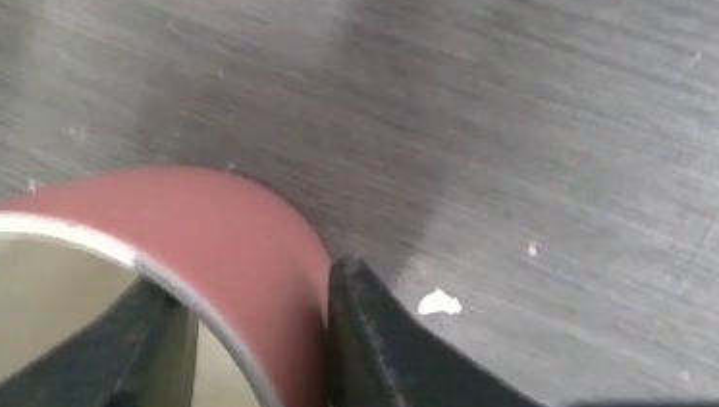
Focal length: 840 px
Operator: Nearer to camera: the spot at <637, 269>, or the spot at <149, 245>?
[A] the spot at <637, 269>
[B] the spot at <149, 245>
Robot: B
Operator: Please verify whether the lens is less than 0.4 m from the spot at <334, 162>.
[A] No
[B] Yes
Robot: B
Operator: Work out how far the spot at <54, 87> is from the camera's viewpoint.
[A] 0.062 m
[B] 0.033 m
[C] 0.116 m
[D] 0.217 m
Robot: D
